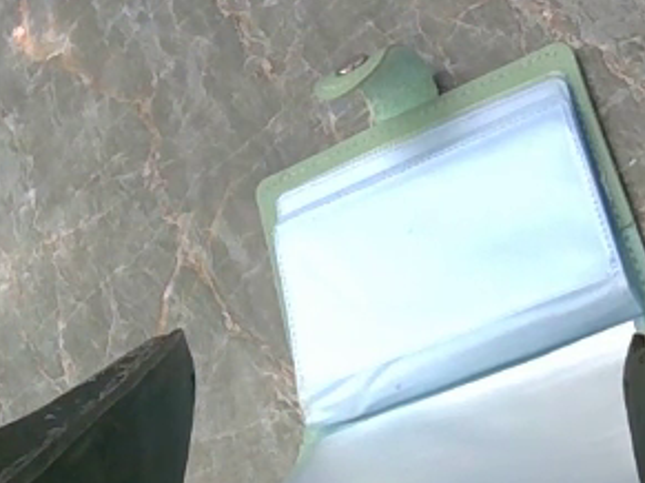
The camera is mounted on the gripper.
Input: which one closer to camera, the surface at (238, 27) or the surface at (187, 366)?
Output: The surface at (187, 366)
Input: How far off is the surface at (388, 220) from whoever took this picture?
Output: 26.5 centimetres
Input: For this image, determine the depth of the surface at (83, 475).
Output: 10.3 centimetres
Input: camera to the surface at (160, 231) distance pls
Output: 32.1 centimetres
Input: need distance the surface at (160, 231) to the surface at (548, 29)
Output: 14.0 centimetres
